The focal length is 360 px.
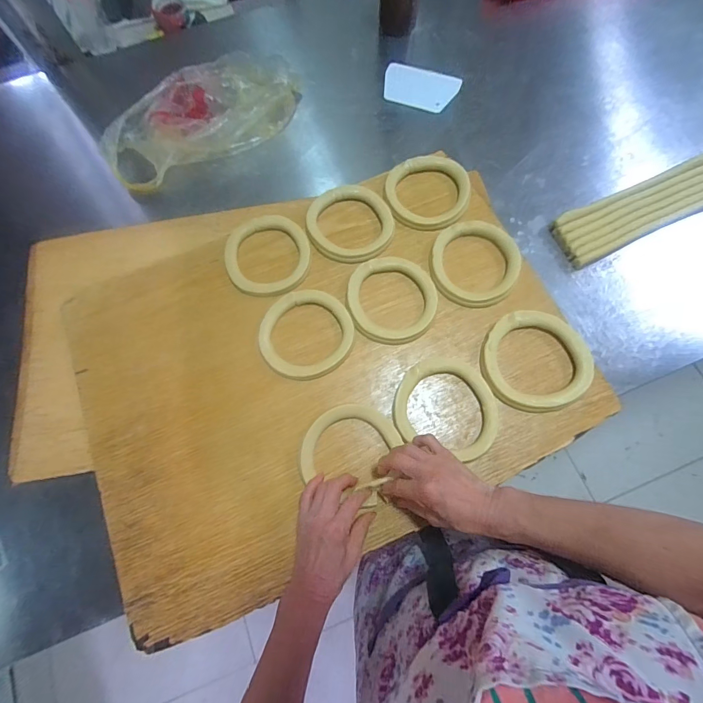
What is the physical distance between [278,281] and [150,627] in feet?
1.638

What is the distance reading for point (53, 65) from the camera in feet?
2.653

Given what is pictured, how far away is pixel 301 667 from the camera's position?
1.142 feet

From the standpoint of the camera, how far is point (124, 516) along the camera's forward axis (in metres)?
0.483

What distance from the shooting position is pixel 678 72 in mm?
740

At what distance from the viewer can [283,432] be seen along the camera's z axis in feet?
1.702

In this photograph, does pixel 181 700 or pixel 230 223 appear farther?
pixel 181 700

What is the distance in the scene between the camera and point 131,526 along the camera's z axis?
479 mm

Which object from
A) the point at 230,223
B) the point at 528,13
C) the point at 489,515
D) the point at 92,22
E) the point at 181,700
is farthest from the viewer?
the point at 181,700

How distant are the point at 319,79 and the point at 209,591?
36.74 inches

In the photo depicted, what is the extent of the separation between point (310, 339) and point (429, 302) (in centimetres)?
19.6

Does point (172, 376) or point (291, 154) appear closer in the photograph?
point (172, 376)

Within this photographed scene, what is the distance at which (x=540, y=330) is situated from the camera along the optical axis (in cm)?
53.5

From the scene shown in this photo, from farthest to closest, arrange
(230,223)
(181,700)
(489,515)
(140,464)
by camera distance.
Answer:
1. (181,700)
2. (230,223)
3. (140,464)
4. (489,515)

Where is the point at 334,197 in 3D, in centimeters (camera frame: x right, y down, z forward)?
(-2.9, -27.0, 62.5)

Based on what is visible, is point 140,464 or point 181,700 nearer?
point 140,464

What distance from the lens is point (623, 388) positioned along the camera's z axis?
53.0 centimetres

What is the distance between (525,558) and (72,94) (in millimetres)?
1345

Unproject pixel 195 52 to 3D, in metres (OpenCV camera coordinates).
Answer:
(-0.460, -0.882, 1.047)

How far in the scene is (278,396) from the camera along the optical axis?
530 millimetres

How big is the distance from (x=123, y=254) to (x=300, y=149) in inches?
14.89

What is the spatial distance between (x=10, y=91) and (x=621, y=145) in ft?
4.150

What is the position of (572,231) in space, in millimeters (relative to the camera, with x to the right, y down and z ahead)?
(364, -198, 586)
